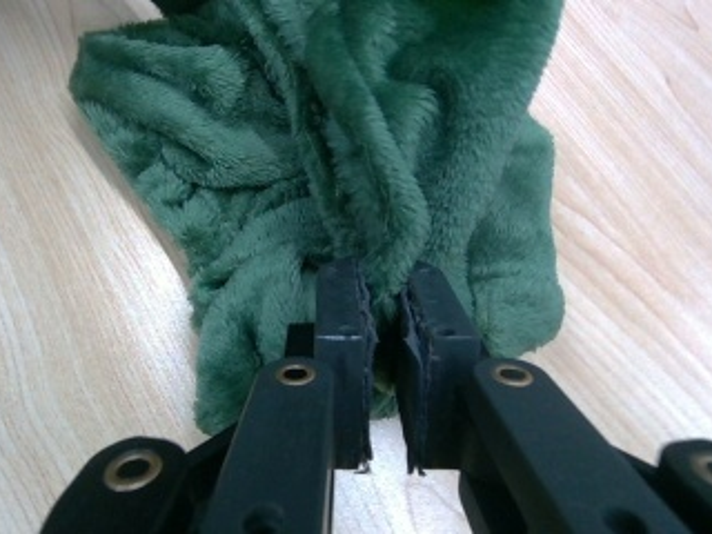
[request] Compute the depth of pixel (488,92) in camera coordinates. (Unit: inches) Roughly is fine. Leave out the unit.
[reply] 4
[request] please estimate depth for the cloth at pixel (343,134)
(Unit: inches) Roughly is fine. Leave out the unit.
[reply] 4
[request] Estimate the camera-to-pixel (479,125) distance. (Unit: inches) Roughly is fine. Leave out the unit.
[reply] 4
